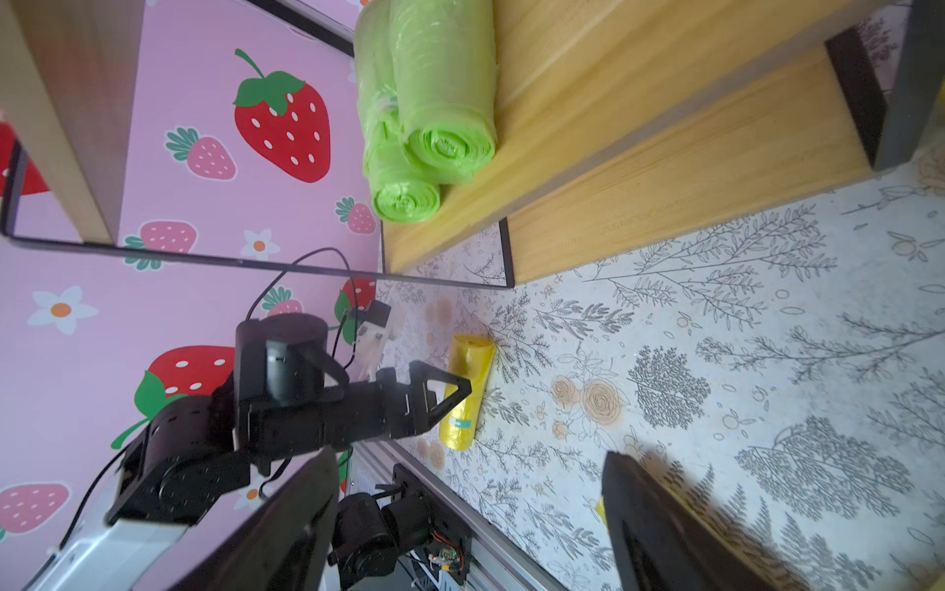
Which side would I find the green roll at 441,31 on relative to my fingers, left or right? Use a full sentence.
To reach the green roll at 441,31, the hand has to go left.
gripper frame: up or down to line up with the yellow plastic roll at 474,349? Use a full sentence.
To aim directly at the yellow plastic roll at 474,349, the end effector must shift, in its own frame, down.
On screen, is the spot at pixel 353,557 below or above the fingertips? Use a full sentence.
The spot at pixel 353,557 appears below the fingertips in the camera image.
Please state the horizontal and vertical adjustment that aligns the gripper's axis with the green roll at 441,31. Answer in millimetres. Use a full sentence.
The in-plane displacement from the gripper axis to the green roll at 441,31 amounts to 15 millimetres left and 123 millimetres up.
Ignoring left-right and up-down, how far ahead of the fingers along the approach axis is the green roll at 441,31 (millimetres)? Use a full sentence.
The along-axis distance from the fingertips to the green roll at 441,31 works out to 146 millimetres.
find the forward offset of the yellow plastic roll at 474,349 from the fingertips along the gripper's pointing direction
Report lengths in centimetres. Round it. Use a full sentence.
Along the tool axis, the yellow plastic roll at 474,349 sits beyond the tool tip by 27 centimetres.
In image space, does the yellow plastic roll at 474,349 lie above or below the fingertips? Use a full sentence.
The yellow plastic roll at 474,349 appears above the fingertips in the 2D image.
